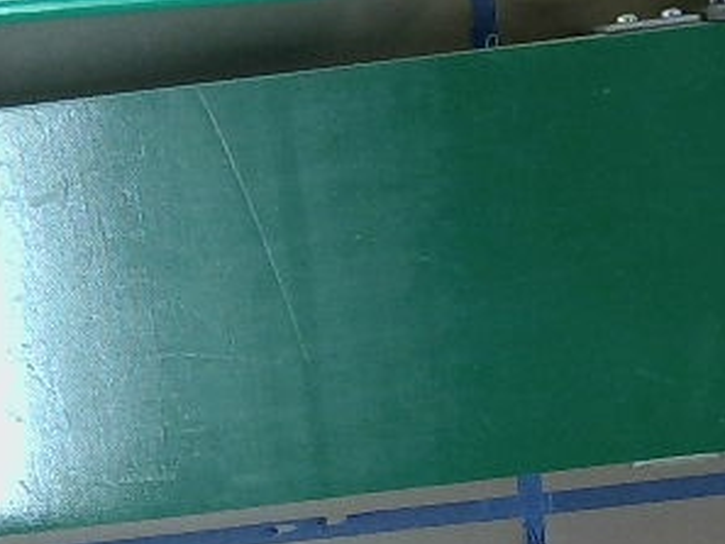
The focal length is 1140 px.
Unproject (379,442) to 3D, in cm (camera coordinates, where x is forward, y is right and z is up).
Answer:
(39.9, 0.6, -6.0)

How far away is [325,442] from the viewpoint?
0.401m

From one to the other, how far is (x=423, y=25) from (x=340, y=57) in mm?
34

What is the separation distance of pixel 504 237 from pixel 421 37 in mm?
99

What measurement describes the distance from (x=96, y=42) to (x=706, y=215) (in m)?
0.238

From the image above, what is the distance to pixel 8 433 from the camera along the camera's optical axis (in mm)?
409

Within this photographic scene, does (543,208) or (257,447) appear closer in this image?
(543,208)

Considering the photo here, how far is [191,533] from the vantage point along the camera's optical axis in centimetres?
48.4

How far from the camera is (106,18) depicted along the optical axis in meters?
0.443

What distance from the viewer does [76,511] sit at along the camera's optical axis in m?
0.413

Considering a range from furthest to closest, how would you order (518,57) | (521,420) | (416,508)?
1. (416,508)
2. (521,420)
3. (518,57)

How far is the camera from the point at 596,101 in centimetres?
36.9

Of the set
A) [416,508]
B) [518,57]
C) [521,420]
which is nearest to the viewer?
[518,57]

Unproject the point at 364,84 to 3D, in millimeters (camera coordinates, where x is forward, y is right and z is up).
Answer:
(373, 1, 62)

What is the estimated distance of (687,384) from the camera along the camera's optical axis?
15.20 inches

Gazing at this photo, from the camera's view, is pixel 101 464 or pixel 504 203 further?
pixel 101 464

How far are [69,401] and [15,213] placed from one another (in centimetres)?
6.7

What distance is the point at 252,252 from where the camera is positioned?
389mm

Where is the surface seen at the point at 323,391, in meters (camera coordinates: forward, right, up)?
(0.397, -0.013, -0.042)

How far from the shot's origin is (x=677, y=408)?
388 mm

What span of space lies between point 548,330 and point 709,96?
0.312 feet

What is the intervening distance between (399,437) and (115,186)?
0.129 meters

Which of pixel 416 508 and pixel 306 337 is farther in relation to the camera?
pixel 416 508
